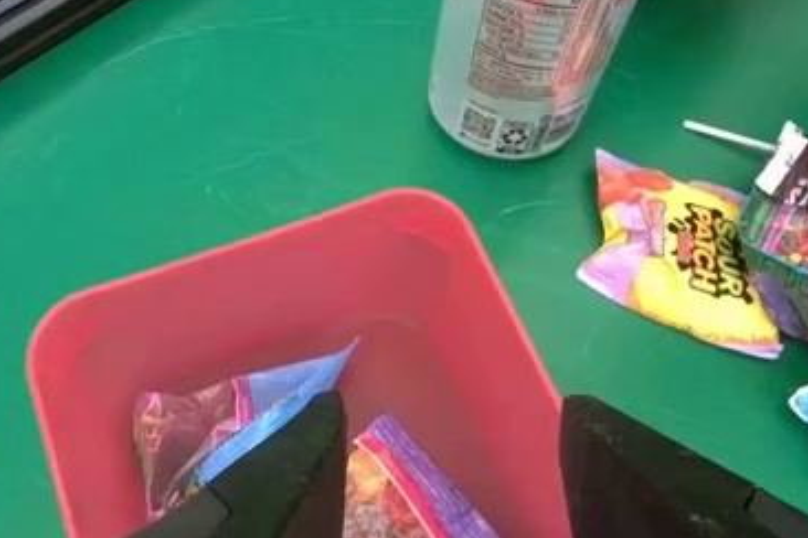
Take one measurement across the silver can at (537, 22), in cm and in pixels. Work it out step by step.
True size ≈ 6.0 cm
Opposite edges: (443, 8), (618, 35)
Size in the image = √((618 − 443)² + (35 − 8)²) = 177 px
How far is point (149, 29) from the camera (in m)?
0.324
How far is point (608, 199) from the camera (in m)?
0.280
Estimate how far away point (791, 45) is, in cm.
33.3
